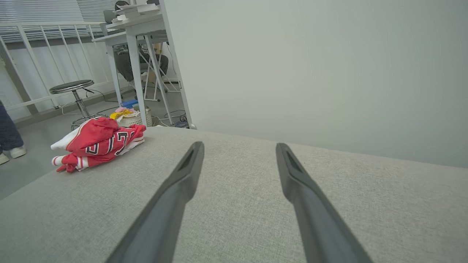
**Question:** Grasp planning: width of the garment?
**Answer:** 4.0 inches.

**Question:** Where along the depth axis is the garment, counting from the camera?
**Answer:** 14.9 inches.

